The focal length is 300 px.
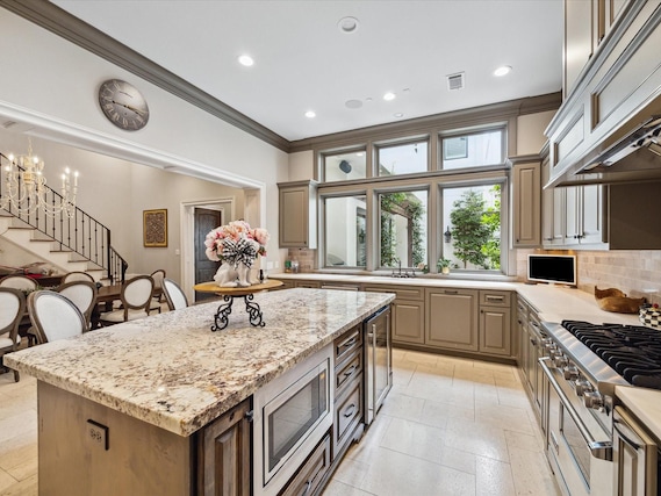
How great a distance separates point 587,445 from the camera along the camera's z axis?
3.88 feet

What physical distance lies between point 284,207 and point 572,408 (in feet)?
14.4

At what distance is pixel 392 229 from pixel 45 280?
5742mm

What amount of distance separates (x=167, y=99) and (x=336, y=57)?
1842 millimetres

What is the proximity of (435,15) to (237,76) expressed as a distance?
202 centimetres

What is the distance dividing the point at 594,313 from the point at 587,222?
0.65m

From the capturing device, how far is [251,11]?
2322 mm

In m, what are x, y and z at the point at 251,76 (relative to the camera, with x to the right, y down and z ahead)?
(-0.84, -1.85, 3.21)

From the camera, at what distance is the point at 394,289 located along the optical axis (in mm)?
3901

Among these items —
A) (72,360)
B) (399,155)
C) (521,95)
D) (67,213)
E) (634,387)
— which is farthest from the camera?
(67,213)

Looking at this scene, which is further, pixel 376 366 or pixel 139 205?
pixel 139 205

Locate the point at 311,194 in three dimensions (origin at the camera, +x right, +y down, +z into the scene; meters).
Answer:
(-0.30, -0.88, 4.92)

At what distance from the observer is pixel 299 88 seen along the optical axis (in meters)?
3.45

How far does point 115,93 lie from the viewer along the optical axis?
2708 mm

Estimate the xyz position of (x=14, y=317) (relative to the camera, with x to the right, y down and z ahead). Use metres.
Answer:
(-3.15, 0.70, 3.01)

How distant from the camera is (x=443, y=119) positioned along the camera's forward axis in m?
4.08

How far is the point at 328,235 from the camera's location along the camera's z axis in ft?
17.3

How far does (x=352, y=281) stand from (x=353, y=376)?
2.13 m

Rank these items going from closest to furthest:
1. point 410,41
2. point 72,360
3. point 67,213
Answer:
point 72,360 < point 410,41 < point 67,213

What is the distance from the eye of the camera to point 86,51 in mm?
2528

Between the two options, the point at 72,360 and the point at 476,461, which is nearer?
the point at 72,360

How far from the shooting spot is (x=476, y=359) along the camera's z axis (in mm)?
3561

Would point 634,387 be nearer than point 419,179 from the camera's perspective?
Yes
